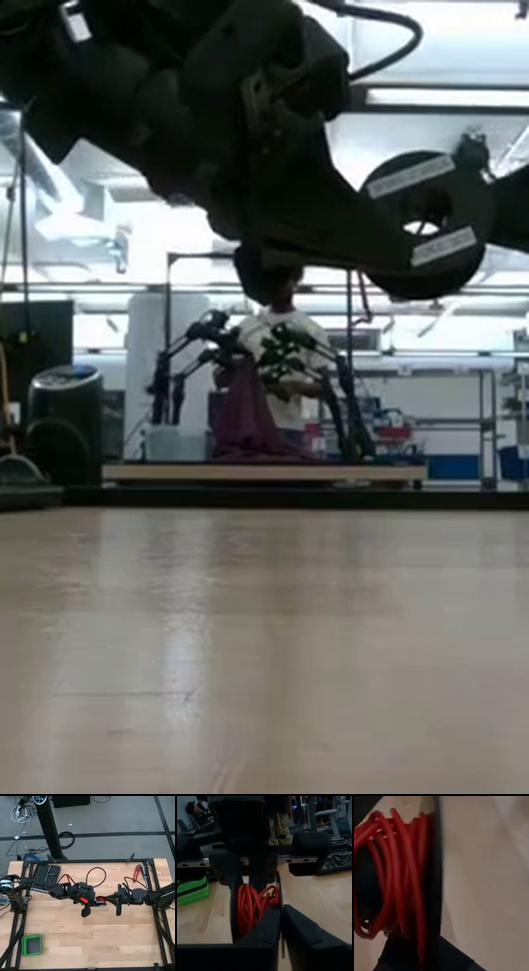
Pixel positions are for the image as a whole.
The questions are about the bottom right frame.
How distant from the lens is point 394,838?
0.090 metres

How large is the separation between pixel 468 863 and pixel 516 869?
66 mm

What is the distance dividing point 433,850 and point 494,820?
355 millimetres

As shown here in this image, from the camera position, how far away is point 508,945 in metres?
0.287

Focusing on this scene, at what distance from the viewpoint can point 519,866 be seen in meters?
0.371

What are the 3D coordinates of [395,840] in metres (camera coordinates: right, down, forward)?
(-0.016, -0.014, 0.090)

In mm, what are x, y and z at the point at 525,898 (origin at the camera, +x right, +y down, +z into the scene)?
(97, 19, 337)

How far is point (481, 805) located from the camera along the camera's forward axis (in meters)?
0.432

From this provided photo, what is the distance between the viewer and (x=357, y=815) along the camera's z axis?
0.332 ft

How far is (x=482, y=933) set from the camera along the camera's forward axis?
0.286m

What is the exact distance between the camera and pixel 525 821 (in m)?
0.442

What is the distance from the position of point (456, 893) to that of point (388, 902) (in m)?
0.223

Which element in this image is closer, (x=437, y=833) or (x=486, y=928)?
(x=437, y=833)

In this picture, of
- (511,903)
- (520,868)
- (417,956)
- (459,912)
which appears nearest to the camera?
(417,956)

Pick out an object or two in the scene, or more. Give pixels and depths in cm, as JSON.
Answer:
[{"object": "black spool", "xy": [366, 878], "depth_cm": 9.3}]

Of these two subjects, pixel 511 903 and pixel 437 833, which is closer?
pixel 437 833

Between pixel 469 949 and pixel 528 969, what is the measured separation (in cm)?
6.1

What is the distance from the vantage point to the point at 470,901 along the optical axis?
0.307 m
